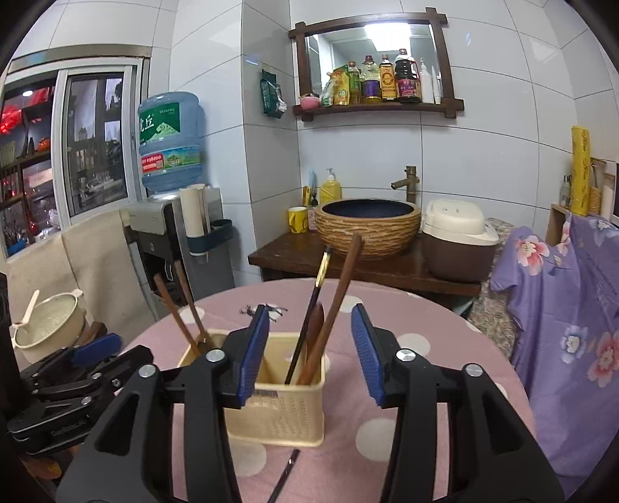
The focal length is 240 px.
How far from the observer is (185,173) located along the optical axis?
0.761m

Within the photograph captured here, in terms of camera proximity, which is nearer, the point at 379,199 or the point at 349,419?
the point at 349,419

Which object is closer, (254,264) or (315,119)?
(254,264)

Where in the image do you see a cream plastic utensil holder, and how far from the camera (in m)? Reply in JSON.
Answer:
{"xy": [278, 410], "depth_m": 0.190}

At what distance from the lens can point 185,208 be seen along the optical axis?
0.696 m

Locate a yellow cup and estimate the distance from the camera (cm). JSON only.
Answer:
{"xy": [296, 219], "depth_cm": 104.6}

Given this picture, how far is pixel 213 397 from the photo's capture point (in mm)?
60

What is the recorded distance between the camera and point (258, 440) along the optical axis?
0.766 ft

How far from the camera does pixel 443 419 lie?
0.762ft

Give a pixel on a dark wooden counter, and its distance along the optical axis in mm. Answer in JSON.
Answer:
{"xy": [387, 267], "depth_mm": 688}

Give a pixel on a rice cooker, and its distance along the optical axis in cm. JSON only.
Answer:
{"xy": [456, 240], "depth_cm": 50.8}

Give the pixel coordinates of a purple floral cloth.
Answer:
(573, 329)

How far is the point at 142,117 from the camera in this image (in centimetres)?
61.3

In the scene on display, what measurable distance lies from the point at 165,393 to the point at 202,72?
111.5 cm

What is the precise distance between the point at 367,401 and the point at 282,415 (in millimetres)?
158

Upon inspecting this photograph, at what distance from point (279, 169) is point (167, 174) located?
0.475 meters

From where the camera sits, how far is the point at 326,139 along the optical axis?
1.036 meters

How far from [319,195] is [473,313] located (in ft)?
2.661

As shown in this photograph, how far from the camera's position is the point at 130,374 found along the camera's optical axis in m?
0.099

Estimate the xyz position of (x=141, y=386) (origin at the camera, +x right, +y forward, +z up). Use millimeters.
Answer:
(-58, 56, -47)

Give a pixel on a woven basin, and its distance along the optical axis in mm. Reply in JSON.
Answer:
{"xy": [366, 224], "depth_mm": 667}

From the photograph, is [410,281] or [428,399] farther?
[410,281]

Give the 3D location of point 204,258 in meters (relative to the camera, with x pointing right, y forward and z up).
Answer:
(-0.379, 0.798, -0.032)
